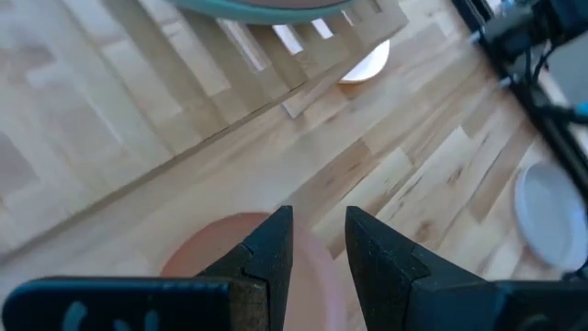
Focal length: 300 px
- Does the spot at 226,181 appear deeper in the image than the spot at 367,219?
Options: Yes | No
- Yes
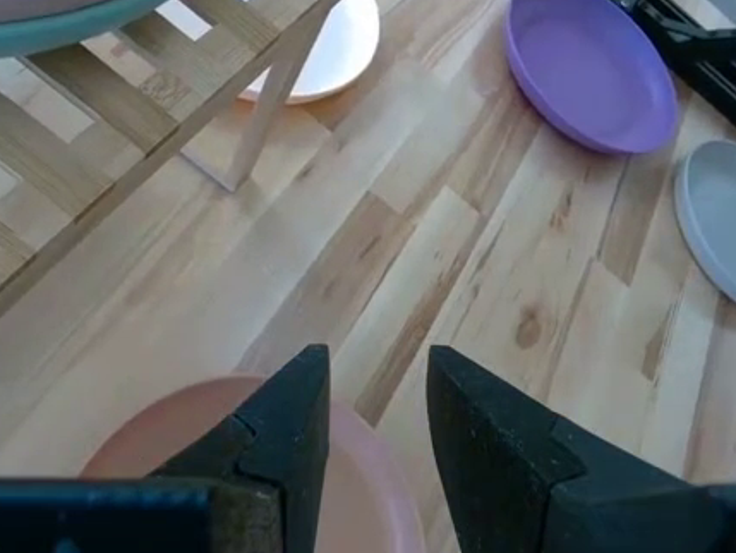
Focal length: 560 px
- Does the spot at 270,267 appear deeper in the image than the spot at 541,347?
Options: No | Yes
- No
